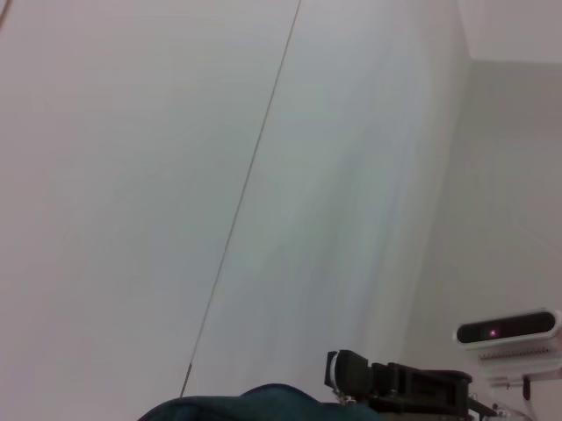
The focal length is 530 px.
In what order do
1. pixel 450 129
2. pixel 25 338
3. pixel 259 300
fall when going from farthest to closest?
pixel 450 129
pixel 259 300
pixel 25 338

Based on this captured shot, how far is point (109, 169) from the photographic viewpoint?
506 millimetres

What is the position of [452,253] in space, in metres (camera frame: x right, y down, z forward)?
(0.512, 0.119, 1.555)

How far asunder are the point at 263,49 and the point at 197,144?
0.594 feet

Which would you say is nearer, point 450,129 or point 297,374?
point 297,374

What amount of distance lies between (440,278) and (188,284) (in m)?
1.084

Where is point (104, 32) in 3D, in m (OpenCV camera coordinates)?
(-0.152, -0.161, 0.482)

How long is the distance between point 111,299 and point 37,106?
200 mm

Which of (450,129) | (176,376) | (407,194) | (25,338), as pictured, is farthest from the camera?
(450,129)

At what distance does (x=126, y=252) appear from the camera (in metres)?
0.540

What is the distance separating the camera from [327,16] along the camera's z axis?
0.846 m

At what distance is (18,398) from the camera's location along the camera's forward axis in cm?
46.2

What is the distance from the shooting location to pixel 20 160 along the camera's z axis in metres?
0.428

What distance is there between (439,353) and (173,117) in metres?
1.172

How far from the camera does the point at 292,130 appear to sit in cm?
79.8

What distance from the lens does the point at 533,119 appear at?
1.597 m

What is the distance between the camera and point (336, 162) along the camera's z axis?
94.9 cm

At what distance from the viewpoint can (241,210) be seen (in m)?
0.706

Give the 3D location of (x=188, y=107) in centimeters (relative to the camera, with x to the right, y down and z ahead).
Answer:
(-9.6, -11.7, 59.0)

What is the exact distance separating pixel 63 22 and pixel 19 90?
0.233ft

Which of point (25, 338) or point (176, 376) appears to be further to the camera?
point (176, 376)

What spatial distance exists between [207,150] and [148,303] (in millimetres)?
187

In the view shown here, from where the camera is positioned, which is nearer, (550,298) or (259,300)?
(259,300)
